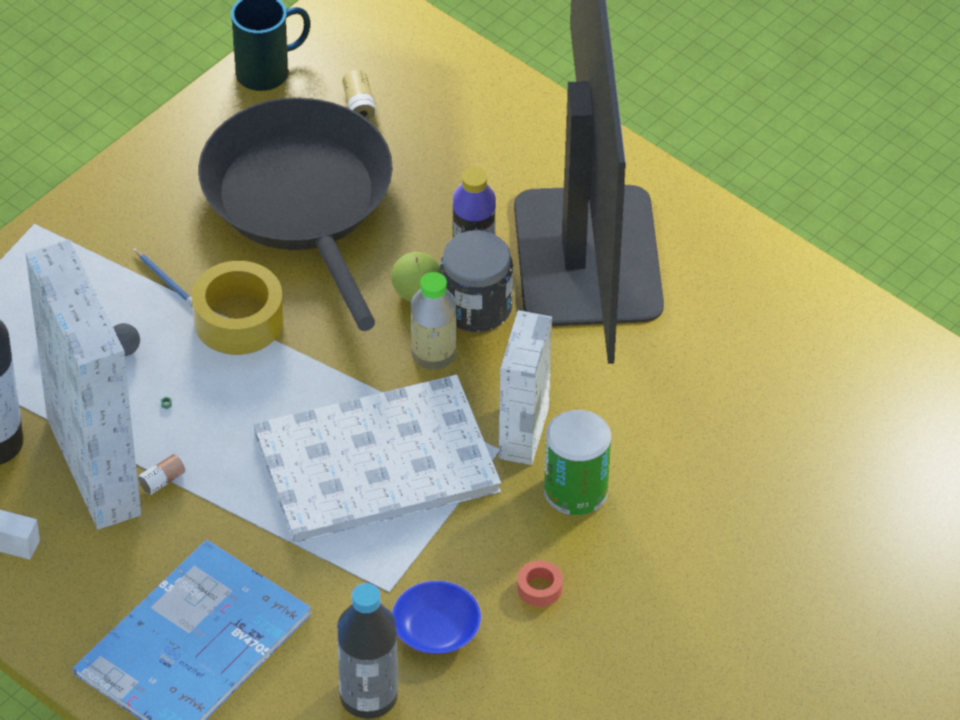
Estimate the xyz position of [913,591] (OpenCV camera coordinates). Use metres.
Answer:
(0.492, 0.263, 4.143)

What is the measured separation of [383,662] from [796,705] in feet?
1.53

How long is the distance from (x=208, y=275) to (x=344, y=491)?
1.142 ft

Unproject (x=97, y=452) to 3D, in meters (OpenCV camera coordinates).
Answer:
(-0.428, 0.103, 4.084)

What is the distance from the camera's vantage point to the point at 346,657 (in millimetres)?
3951

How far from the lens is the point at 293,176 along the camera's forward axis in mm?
4540

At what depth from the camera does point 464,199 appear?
4.39m

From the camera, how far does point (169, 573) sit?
4.15 m

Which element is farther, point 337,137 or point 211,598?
point 337,137

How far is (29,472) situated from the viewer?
424.3 cm

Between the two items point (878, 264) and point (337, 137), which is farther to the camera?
point (878, 264)

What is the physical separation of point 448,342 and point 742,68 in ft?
4.47

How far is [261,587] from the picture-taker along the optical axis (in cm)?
412.3

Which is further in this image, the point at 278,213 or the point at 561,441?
the point at 278,213

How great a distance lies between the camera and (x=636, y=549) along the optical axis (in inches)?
164.50

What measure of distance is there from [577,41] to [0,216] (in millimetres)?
1231

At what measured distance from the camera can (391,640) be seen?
12.915ft
